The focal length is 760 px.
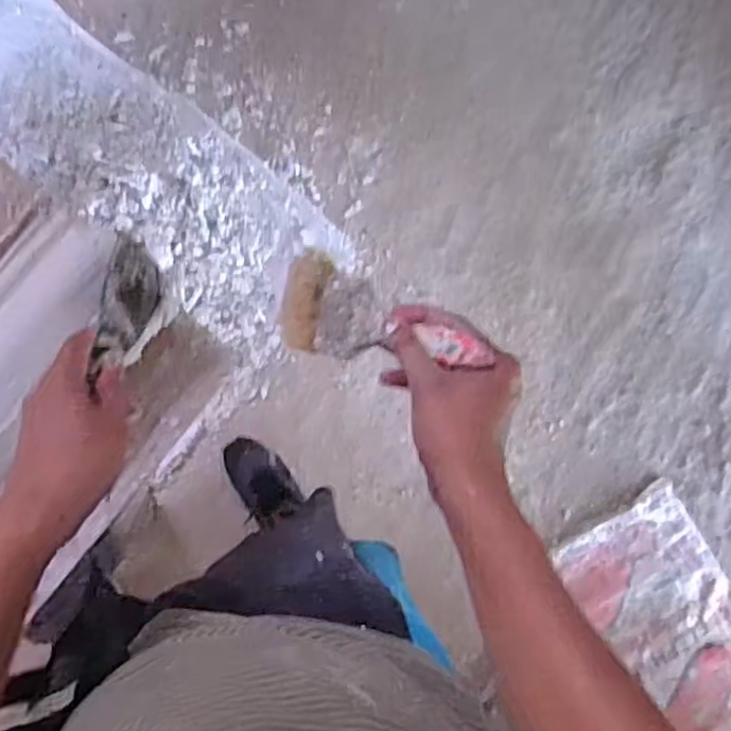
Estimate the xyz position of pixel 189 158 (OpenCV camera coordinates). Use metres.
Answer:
(-0.330, -0.382, 1.435)

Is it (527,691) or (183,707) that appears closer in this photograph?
(183,707)

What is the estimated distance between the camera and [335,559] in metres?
0.643

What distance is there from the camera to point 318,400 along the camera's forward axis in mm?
1443

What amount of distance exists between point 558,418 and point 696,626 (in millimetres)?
544

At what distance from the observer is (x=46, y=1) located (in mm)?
1440

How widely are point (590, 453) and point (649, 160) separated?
2.095ft

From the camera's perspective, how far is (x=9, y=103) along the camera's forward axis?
1380 millimetres

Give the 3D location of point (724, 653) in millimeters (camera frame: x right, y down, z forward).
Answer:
(770, 623, 1666)

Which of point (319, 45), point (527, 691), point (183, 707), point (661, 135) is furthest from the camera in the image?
point (661, 135)

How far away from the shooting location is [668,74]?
175.9 centimetres

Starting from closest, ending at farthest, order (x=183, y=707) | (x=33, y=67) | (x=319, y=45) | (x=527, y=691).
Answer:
1. (x=183, y=707)
2. (x=527, y=691)
3. (x=33, y=67)
4. (x=319, y=45)

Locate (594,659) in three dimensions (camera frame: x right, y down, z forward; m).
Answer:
(0.130, 0.167, 0.434)

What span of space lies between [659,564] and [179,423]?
1355 millimetres

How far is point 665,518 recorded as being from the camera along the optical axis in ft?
5.497

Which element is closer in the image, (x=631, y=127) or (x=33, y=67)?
(x=33, y=67)

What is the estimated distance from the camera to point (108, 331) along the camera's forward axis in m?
0.536

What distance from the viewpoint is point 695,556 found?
1678 millimetres

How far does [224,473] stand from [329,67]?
2.734ft

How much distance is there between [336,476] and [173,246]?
0.528m

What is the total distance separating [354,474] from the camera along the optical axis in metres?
1.449

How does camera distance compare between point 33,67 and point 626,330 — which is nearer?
point 33,67

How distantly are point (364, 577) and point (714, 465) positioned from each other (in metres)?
1.342
